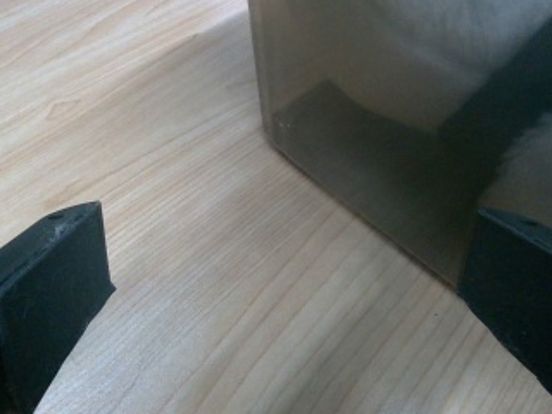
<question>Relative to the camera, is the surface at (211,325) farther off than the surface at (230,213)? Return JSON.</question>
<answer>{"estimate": false}</answer>
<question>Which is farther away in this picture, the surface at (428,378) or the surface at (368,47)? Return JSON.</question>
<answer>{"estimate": "surface at (428,378)"}</answer>
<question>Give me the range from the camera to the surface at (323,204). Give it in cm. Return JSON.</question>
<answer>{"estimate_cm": 17.4}</answer>
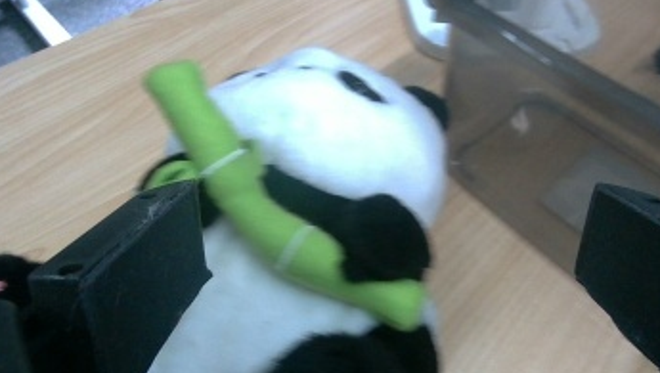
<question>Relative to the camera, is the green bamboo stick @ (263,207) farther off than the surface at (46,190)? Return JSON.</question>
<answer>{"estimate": false}</answer>
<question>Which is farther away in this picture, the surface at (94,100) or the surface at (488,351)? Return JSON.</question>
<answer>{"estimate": "surface at (94,100)"}</answer>
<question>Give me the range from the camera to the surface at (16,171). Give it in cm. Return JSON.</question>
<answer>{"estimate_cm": 30.1}</answer>
